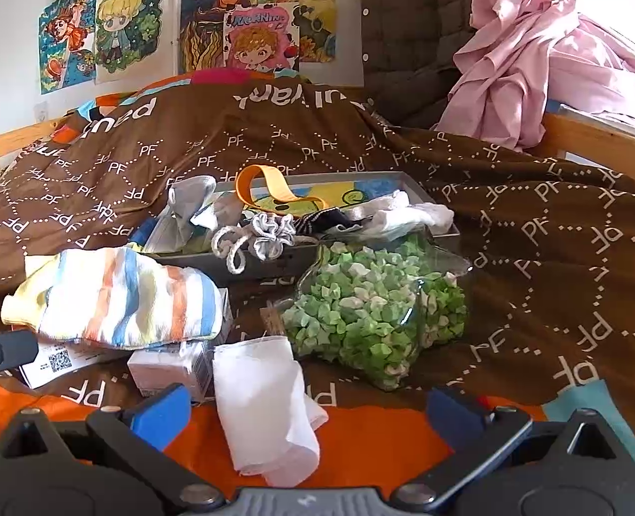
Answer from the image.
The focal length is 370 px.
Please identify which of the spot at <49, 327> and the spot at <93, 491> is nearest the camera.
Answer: spot at <93, 491>
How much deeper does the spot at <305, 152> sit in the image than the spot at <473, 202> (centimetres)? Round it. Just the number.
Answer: 21
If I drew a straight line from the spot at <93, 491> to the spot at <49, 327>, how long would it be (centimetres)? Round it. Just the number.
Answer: 22
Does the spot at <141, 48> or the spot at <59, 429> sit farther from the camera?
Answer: spot at <141, 48>
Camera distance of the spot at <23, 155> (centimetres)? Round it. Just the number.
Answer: 67
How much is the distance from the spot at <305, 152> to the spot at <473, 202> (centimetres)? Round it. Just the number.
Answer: 32
